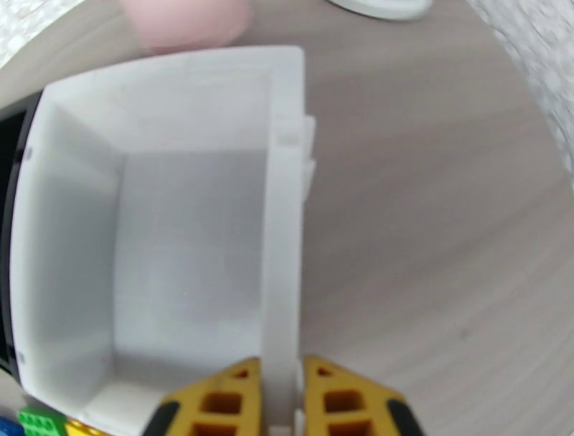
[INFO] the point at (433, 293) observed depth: 6.2 inches
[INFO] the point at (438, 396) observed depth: 5.8 inches
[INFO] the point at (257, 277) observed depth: 6.2 inches
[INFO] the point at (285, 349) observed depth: 3.1 inches
